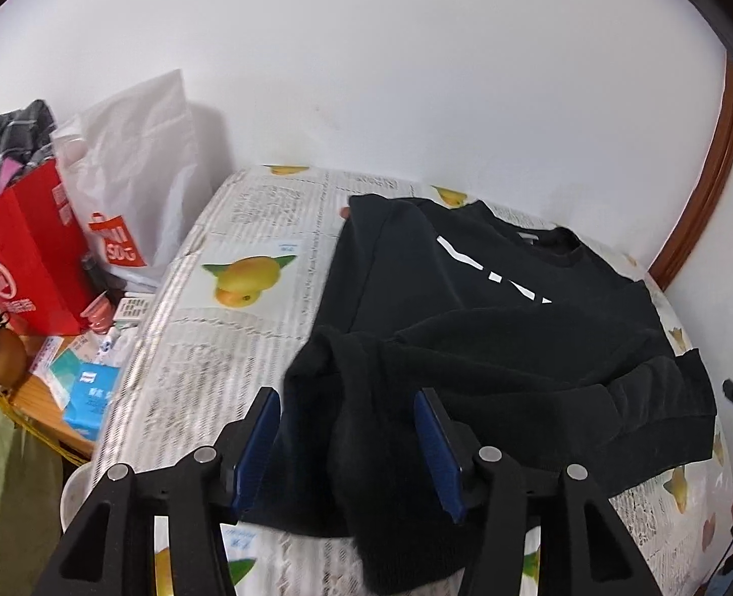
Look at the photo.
The bench at pixel 251,328 has a depth from the camera of 21.8 cm.
From the lens, pixel 179,378 is about 18.0 cm away.
The real-world distance between pixel 218,392 and the bench at pixel 251,328 is approximately 5.6 cm.
Between pixel 491,380 and pixel 106,182, the one that comes first in depth is pixel 491,380.
distance from pixel 485,249 to pixel 106,182 is roughly 45.4 cm
A straight line from pixel 214,247 to pixel 491,380 would be 26.4 cm long.
Pixel 257,217 appears at a camera distance of 31.5 cm.
Compared with pixel 218,392, pixel 485,249 is farther from the lens by 14.8 cm.
